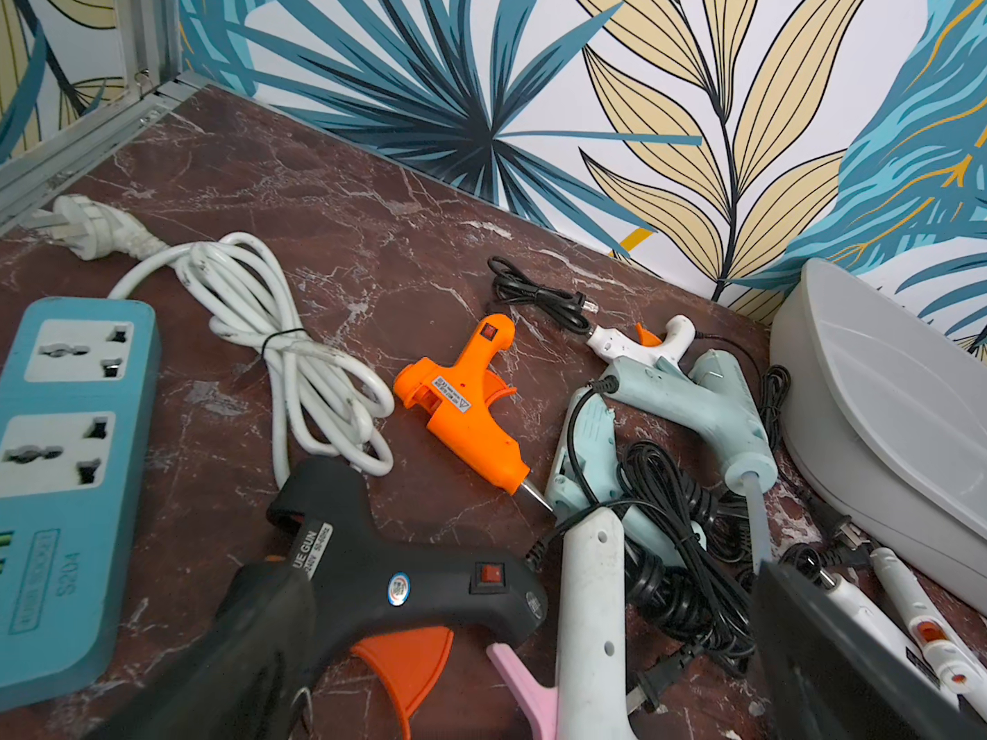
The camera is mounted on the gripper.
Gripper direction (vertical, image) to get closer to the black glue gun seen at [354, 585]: down.
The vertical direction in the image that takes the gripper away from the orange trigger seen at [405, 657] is up.
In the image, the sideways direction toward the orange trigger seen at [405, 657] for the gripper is left.
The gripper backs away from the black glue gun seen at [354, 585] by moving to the right.
